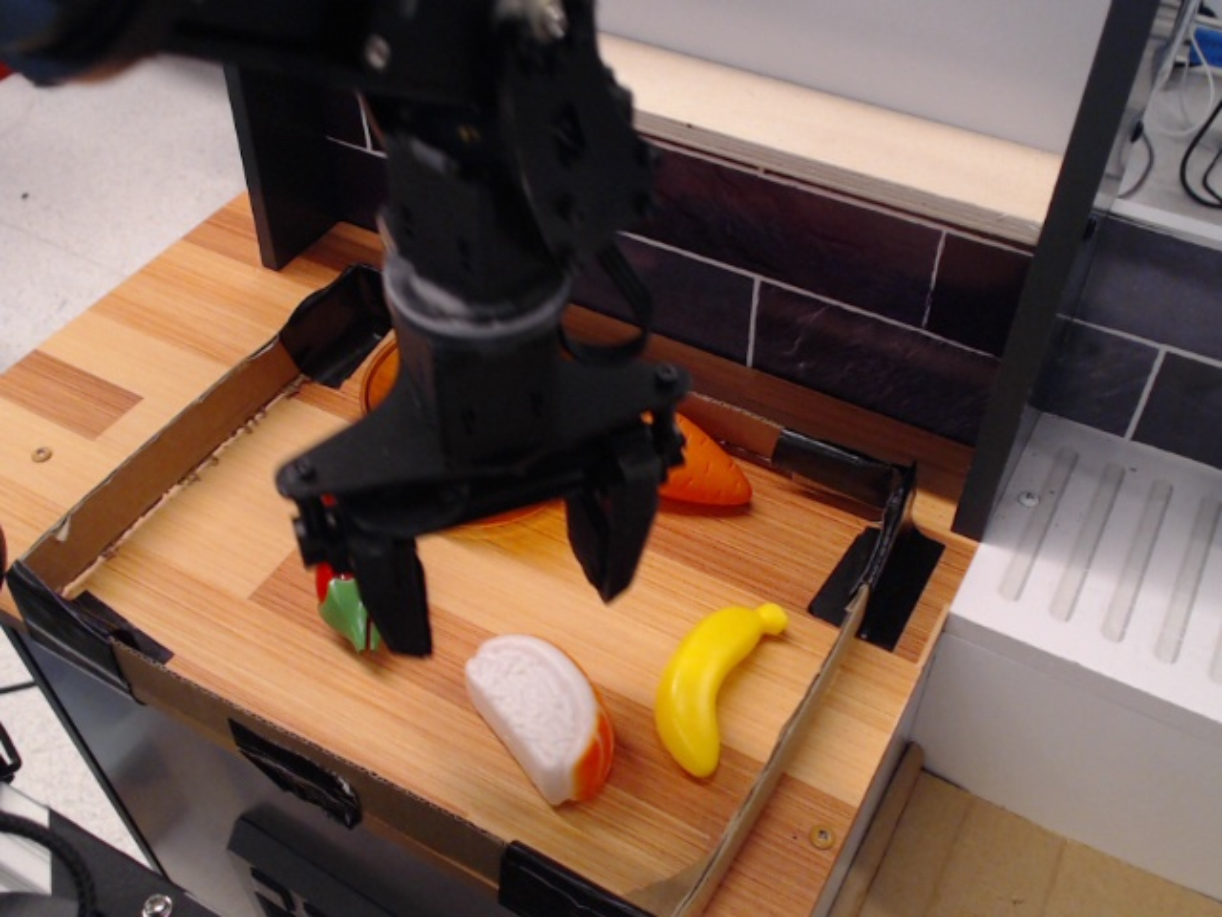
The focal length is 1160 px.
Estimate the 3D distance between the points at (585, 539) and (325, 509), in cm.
7.8
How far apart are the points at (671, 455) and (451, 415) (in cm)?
7.1
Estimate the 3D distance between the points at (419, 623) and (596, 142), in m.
0.137
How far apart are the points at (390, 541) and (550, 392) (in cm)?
5.2
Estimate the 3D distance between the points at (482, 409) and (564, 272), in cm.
3.7
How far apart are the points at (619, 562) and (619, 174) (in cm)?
11.7
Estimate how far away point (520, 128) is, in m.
0.200
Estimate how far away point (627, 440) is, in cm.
29.4
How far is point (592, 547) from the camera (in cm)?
32.3
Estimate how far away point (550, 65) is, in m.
0.199
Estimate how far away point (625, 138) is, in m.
0.229
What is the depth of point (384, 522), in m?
0.275
